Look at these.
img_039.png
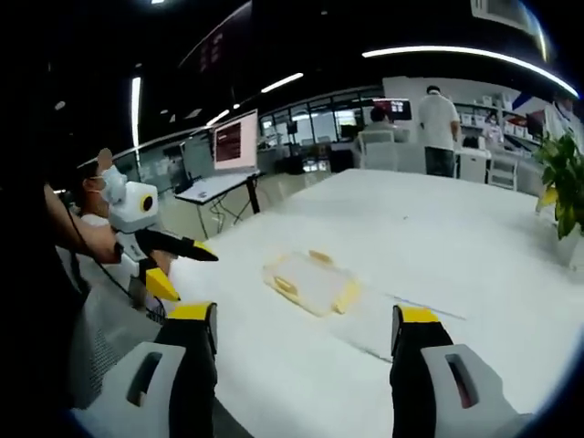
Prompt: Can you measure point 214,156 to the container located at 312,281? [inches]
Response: 31.6 inches

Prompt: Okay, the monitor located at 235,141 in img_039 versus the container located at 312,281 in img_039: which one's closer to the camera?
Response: the container

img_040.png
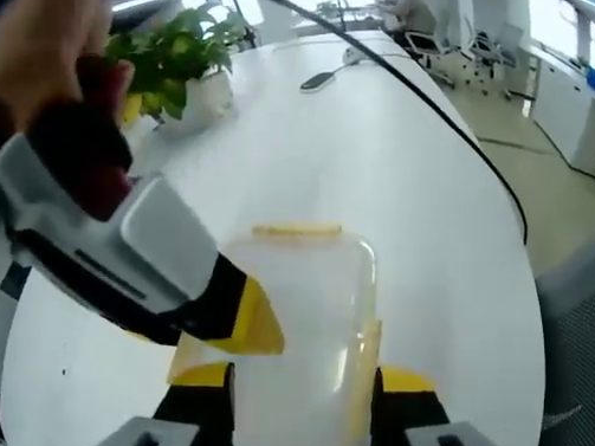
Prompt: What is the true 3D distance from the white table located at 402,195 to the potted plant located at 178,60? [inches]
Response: 18.6 inches

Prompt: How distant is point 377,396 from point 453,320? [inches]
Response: 5.2 inches

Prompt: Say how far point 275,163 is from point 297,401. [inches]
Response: 11.6 inches

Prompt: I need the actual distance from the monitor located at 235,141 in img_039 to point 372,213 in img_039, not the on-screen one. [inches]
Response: 23.9 inches

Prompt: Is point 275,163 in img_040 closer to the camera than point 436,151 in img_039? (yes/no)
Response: yes

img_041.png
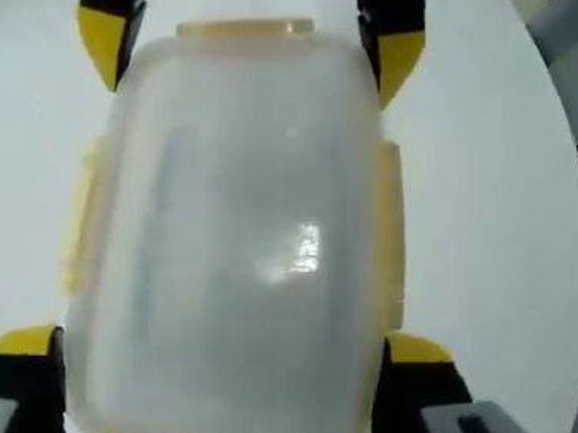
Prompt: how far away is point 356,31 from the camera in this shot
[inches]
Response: 8.4 inches

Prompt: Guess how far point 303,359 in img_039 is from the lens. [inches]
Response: 8.3 inches

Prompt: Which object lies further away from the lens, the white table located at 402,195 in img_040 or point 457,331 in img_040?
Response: the white table located at 402,195 in img_040

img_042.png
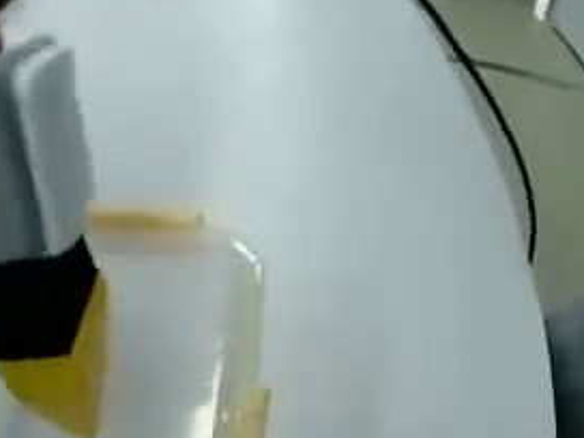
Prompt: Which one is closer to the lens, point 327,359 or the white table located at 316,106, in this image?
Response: point 327,359

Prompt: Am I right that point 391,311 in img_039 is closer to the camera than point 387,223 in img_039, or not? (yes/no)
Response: yes

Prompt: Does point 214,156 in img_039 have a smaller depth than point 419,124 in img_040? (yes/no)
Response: no

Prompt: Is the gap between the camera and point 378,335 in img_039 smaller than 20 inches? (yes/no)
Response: yes

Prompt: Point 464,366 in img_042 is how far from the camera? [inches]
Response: 8.4 inches

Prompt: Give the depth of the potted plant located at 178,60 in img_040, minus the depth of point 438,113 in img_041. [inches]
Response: 7.1 inches

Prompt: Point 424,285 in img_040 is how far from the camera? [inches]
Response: 7.5 inches

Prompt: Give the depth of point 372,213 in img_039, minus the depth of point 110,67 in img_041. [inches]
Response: 18.2 inches

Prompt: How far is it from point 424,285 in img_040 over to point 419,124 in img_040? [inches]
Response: 11.0 inches

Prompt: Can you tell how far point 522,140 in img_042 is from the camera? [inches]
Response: 66.6 inches

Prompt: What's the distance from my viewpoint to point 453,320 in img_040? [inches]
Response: 6.4 inches

